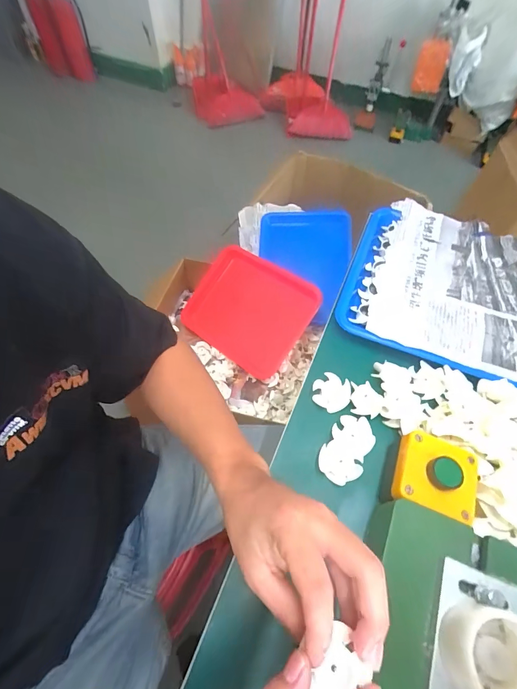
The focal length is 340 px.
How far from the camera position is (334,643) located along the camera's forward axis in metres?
0.217

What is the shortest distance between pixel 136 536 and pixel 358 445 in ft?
0.977

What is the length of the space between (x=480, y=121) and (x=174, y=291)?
1.981 meters

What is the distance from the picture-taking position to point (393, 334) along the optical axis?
1.414 feet

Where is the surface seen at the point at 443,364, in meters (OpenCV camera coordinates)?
(0.222, 0.024, 0.413)

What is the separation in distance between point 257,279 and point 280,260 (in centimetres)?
21.7

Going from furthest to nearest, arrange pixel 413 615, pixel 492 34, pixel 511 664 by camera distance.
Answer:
pixel 492 34, pixel 413 615, pixel 511 664

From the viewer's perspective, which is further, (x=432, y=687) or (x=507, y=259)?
(x=507, y=259)

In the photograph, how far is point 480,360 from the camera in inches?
16.59

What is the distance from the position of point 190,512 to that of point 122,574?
0.119m

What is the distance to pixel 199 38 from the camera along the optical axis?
6.669 feet

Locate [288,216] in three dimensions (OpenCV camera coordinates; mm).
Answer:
(86, -371, 998)

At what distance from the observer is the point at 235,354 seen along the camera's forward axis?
3.129 ft

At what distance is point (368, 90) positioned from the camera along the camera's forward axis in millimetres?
2088

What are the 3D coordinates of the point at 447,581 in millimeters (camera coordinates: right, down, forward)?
(147, 184, 267)

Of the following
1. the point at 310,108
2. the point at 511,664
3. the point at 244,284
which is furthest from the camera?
the point at 310,108

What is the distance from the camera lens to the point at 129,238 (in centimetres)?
116.3

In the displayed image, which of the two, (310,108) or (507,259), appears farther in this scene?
(310,108)

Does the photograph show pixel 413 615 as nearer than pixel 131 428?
Yes

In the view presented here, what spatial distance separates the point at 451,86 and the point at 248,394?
2017 millimetres

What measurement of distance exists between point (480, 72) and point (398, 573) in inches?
91.98

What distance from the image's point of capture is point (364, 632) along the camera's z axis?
20.2cm

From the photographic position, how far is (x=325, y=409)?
400mm
